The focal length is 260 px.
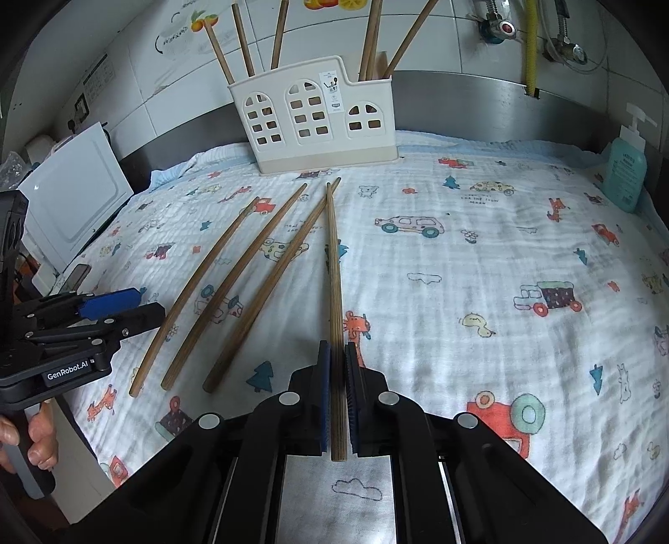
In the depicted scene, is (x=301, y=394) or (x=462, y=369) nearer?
(x=301, y=394)

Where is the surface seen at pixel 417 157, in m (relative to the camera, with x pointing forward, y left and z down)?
(0.286, -0.106, -0.160)

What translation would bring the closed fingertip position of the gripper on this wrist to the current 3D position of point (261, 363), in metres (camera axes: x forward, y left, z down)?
(0.009, 0.042, 0.008)

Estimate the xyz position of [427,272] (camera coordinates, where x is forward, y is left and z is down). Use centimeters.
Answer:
(16.1, -6.2, -0.8)

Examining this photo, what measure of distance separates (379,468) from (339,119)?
0.313 m

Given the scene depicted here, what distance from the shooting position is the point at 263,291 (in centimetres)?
17.0

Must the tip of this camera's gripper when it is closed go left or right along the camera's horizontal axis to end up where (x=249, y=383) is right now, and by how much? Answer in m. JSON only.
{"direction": "left", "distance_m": 0.048}

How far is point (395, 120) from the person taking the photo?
34.2 centimetres

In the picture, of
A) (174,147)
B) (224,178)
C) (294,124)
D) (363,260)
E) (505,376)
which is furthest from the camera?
(174,147)

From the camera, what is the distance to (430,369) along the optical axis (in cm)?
11.8

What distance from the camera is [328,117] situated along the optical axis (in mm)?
249

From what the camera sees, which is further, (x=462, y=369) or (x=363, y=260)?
(x=363, y=260)

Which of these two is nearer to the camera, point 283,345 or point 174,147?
point 283,345

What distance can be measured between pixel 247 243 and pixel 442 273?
6.46 inches

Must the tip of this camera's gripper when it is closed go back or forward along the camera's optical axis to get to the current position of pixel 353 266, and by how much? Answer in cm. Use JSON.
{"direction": "forward", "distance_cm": 4.7}

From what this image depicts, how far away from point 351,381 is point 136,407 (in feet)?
0.512

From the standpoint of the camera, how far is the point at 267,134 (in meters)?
0.279

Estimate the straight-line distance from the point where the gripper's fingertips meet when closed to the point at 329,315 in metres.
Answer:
0.030

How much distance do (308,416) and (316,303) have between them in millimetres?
92

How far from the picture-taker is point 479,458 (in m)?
0.047

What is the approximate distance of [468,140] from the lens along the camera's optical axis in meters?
0.325

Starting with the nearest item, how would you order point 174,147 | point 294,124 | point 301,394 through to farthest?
point 301,394 → point 294,124 → point 174,147

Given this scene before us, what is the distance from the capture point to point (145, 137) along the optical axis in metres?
0.441

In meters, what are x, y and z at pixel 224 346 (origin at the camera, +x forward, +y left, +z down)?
(0.149, 0.069, 0.039)

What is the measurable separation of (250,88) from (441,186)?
0.246m

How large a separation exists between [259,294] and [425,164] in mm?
243

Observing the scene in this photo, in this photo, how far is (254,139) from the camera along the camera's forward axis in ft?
0.950
